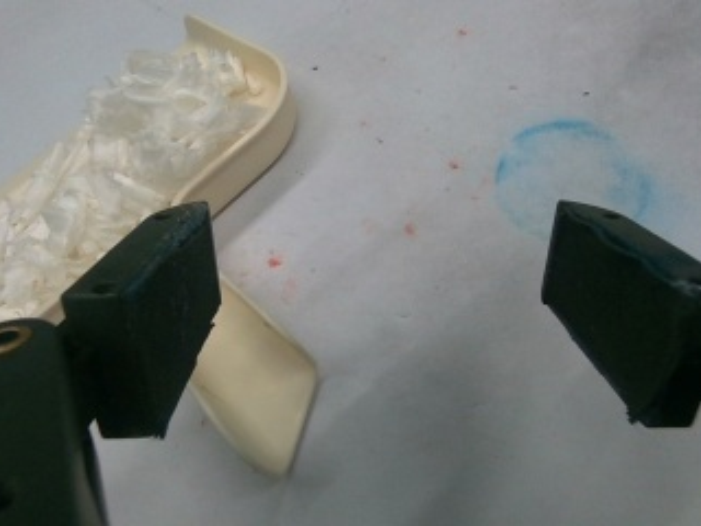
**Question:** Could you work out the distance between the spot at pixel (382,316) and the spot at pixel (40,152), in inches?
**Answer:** Close to 7.3 in.

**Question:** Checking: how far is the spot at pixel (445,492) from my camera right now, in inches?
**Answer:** I'd estimate 4.4 in.

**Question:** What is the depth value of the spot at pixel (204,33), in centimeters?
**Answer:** Somewhere near 20.9 cm.

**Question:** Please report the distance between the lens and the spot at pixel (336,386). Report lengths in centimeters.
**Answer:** Its depth is about 13.0 cm.

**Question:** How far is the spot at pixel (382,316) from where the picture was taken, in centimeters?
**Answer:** Approximately 13.8 cm.

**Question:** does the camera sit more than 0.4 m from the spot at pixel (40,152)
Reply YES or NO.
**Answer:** NO

